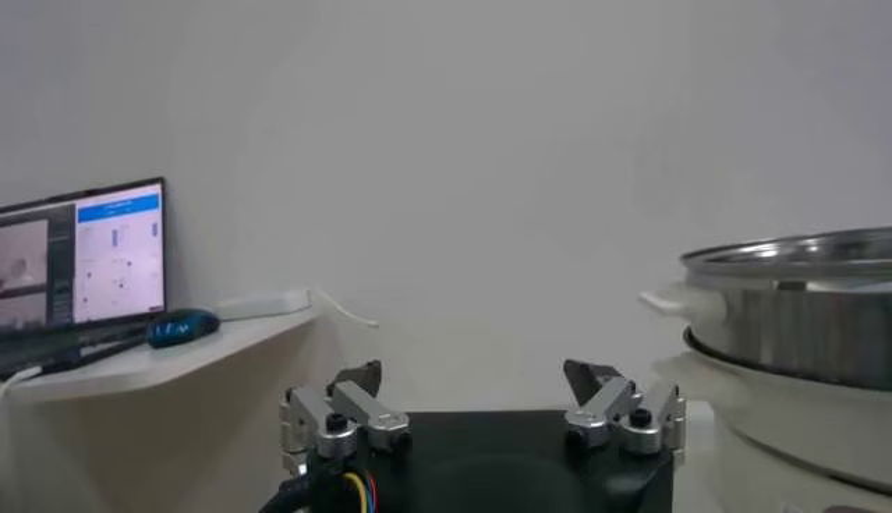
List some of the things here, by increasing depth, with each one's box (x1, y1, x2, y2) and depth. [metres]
1. silver steamer pot: [641, 227, 892, 390], 0.263 m
2. blue computer mouse: [146, 308, 220, 349], 0.502 m
3. white power adapter: [216, 289, 311, 321], 0.642 m
4. laptop: [0, 178, 167, 379], 0.734 m

